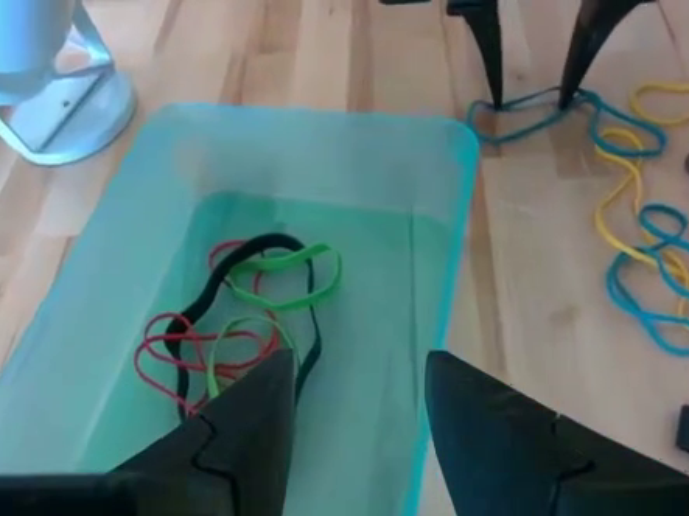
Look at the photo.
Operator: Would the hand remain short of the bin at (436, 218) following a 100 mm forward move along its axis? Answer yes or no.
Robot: yes
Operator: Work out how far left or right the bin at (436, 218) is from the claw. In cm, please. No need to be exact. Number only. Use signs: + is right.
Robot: +6
